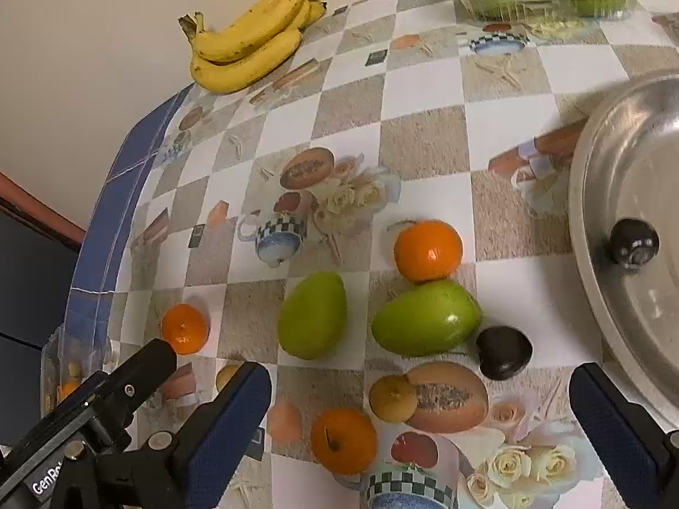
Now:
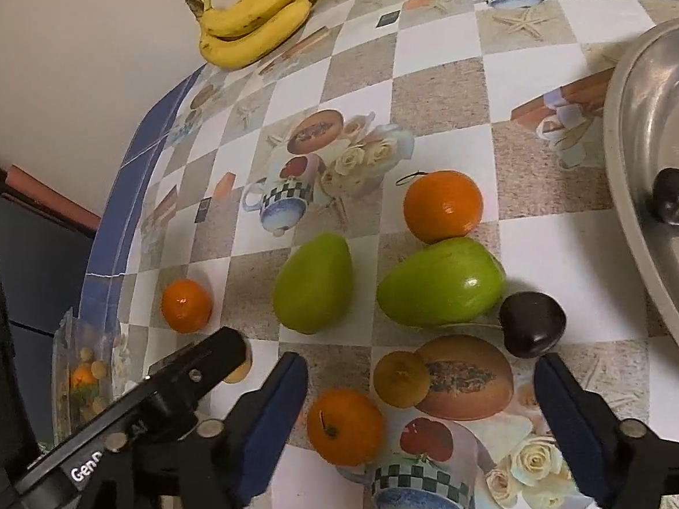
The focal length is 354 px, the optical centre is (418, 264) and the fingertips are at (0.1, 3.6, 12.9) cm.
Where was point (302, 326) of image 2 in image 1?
[302, 353]
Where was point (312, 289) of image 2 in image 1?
[312, 320]
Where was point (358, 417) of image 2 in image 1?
[356, 432]
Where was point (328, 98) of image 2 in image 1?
[319, 135]
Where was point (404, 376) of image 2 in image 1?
[395, 396]
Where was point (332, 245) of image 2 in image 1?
[330, 282]
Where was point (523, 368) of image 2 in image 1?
[496, 389]
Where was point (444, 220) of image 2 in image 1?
[429, 265]
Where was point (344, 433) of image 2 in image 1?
[345, 447]
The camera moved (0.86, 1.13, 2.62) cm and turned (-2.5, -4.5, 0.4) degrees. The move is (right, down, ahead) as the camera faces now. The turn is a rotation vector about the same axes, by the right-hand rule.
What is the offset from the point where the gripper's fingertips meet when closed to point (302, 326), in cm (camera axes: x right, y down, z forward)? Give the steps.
Match in image 1: (302, 353)
Lens distortion: small
Corrected for the turn = (302, 353) rotated by (2.5, 4.5, -0.4) degrees = (334, 336)
Parallax in x = 334 - 302 = 32 px
Pixels from centre = 334 - 418 = -84 px
Depth = (focal length * move right - pixels from centre * move ahead) / parallax = (354 * 0.86 - (-84) * 2.62) / 32 = (304.44 - (-220.08)) / 32 = 524.52 / 32 = 16.4 cm
Right of the camera ~ -5.6 cm
Down from the camera ~ 3.0 cm
Offset = (right, down, depth) - fingertips = (-5.6, 3.0, 16.4) - (0.1, 3.6, 12.9) = (-5.7, -0.6, 3.5) cm
Is that point where the fingertips would close? no
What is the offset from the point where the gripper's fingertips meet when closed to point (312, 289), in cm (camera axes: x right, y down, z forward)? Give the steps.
Match in image 1: (312, 320)
Lens distortion: small
Corrected for the turn = (312, 320) rotated by (2.5, 4.5, -0.4) degrees = (343, 304)
Parallax in x = 343 - 312 = 31 px
Pixels from centre = 343 - 418 = -75 px
Depth = (focal length * move right - pixels from centre * move ahead) / parallax = (354 * 0.86 - (-75) * 2.62) / 31 = (304.44 - (-196.5)) / 31 = 500.94 / 31 = 16.2 cm
Right of the camera ~ -5.0 cm
Down from the camera ~ 1.2 cm
Offset = (right, down, depth) - fingertips = (-5.0, 1.2, 16.2) - (0.1, 3.6, 12.9) = (-5.1, -2.4, 3.3) cm
Is that point where the fingertips would close? no
